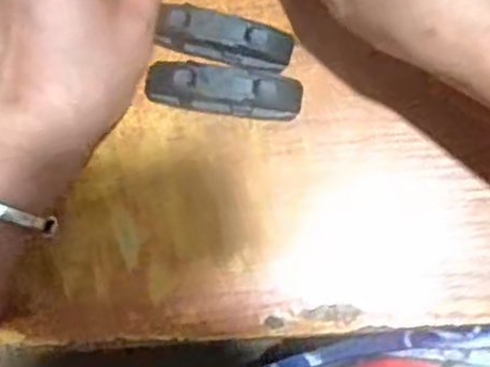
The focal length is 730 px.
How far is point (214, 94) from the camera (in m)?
0.335
